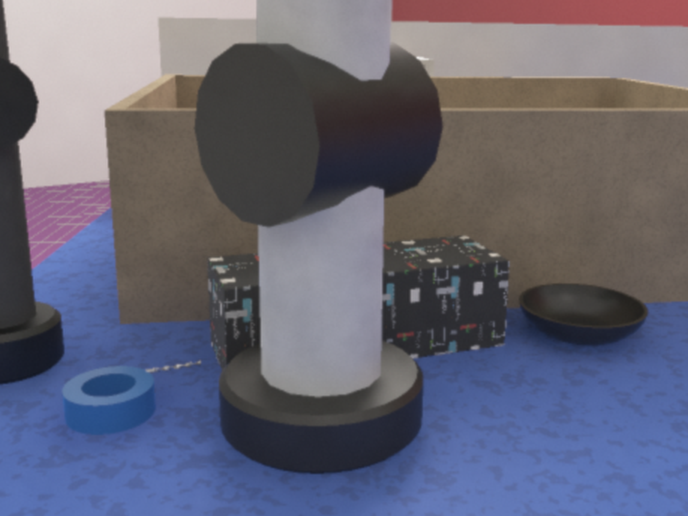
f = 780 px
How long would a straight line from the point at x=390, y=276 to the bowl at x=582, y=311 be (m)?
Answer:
0.195
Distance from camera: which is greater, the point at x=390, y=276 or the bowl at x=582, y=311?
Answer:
bowl at x=582, y=311
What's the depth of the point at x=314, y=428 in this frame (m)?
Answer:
0.413
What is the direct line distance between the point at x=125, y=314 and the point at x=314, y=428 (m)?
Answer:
0.273
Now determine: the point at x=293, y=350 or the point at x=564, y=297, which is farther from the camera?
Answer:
point at x=564, y=297
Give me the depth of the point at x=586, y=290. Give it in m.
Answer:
0.644
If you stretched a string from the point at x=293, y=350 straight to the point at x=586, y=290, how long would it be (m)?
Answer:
0.316
